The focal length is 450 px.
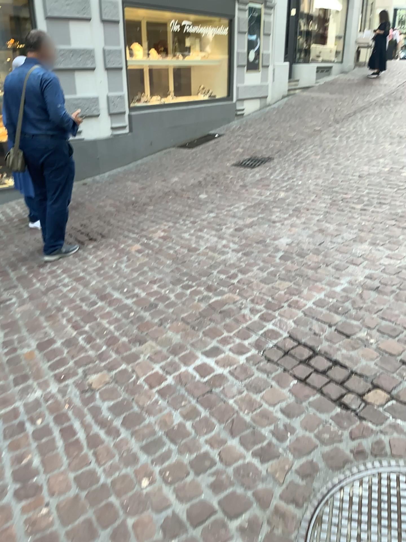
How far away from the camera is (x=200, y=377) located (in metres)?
2.17

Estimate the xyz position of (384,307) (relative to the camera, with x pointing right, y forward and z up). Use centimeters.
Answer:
(102, 250, -23)

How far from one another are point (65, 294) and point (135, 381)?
4.07ft

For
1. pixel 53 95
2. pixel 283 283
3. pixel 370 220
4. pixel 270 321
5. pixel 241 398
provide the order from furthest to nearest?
pixel 370 220
pixel 53 95
pixel 283 283
pixel 270 321
pixel 241 398

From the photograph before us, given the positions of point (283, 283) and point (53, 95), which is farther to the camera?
point (53, 95)

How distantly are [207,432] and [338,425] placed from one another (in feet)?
1.73

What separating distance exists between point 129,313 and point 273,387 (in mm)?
1117

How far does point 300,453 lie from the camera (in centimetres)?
170

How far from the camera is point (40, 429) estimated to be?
77.7 inches

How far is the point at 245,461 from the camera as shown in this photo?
169 cm

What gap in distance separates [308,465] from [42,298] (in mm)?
2223

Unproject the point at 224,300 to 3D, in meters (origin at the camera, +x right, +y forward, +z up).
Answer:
(0.14, 2.81, -0.22)

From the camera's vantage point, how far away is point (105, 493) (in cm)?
163

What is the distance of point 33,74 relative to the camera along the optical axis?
127 inches

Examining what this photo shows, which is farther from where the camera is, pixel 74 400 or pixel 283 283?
pixel 283 283

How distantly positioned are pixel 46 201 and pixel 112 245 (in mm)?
667

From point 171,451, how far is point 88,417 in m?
0.45

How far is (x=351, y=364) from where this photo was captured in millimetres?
2119

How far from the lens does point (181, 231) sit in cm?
405

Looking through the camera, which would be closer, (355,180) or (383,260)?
(383,260)

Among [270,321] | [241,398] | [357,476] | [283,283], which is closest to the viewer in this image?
[357,476]

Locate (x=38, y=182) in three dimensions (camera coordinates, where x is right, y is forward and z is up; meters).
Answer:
(-1.30, 3.58, 0.66)

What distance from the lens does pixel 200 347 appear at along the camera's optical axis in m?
2.39
